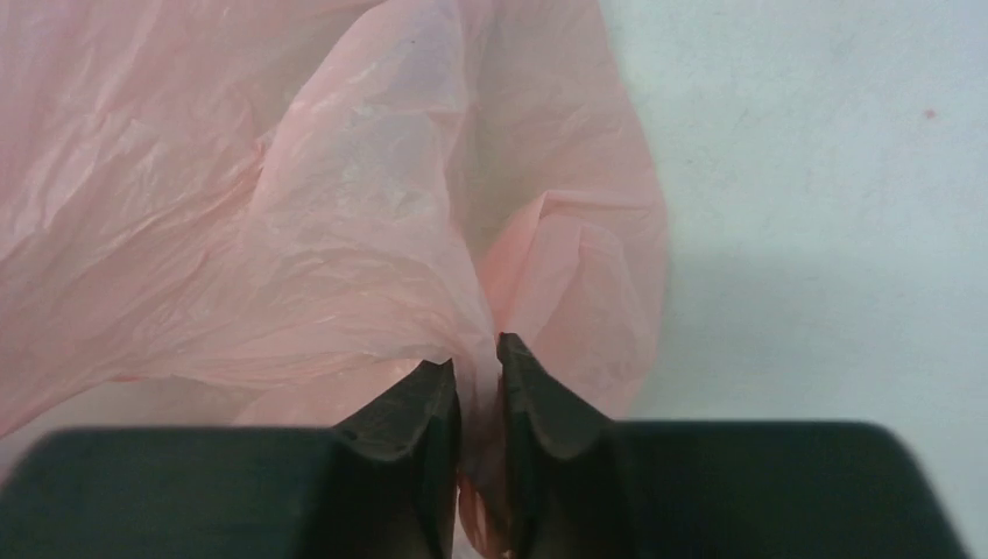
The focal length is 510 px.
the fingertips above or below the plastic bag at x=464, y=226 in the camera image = below
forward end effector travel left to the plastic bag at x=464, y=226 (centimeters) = 9.1
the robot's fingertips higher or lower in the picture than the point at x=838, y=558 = higher
